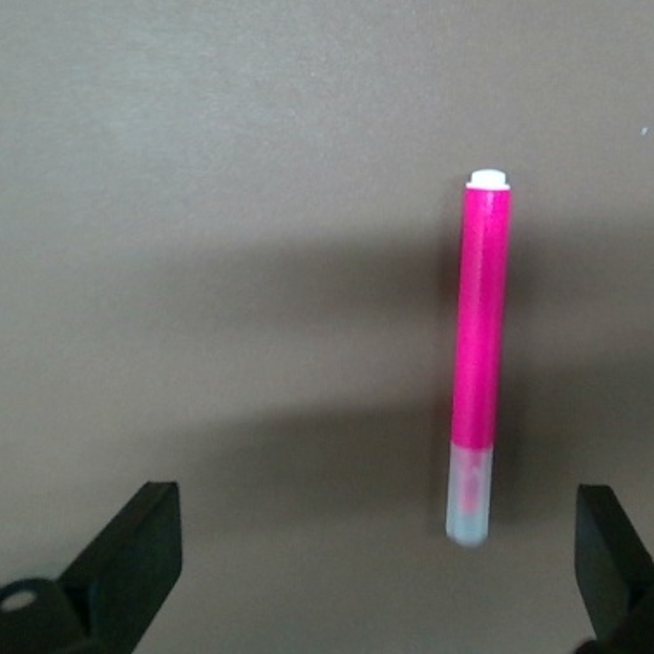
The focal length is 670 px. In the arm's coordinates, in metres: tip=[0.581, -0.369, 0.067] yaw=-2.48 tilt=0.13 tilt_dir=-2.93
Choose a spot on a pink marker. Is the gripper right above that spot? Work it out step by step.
Pink marker: pixel (488, 196)
Where the gripper would land: (367, 388)
Offset right in the picture ≈ 0.042 m
Offset up in the picture ≈ 0.069 m
Picture right, in the arm's axes = (cos(yaw), sin(yaw)) = (cos(-2.48), sin(-2.48)) = (-0.789, -0.614)
Picture up, in the arm's axes = (-sin(yaw), cos(yaw)) = (0.614, -0.789)
Move = offset right · picture right + offset up · picture up = 0.042 · (-0.789, -0.614) + 0.069 · (0.614, -0.789) = (0.009, -0.080) m
Goal = tip + move = (0.581, -0.369) + (0.009, -0.080) = (0.590, -0.449) m
Distance to move = √(0.009² + (-0.080)²) = 0.081 m
Lined up (within 0.02 m)? 0.081 ≥ 0.02, so no
